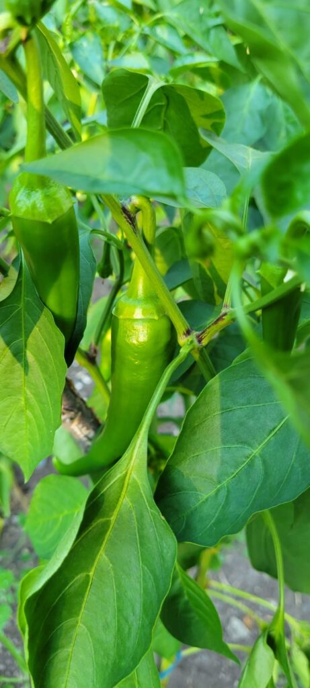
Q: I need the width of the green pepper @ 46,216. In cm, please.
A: 2.7 centimetres
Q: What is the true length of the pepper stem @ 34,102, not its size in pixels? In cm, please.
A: 5.1 centimetres
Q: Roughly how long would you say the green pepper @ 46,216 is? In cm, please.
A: 13.4 centimetres
